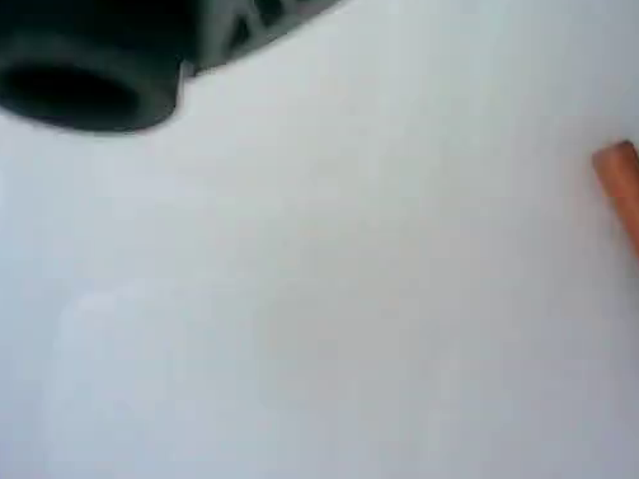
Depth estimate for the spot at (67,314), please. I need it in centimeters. Along the camera's viewing axis, the spot at (67,314) is 23.7 cm out.
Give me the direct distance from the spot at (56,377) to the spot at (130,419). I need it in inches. Straight-line distance, the spot at (56,377) to the spot at (130,419): 1.3 in.
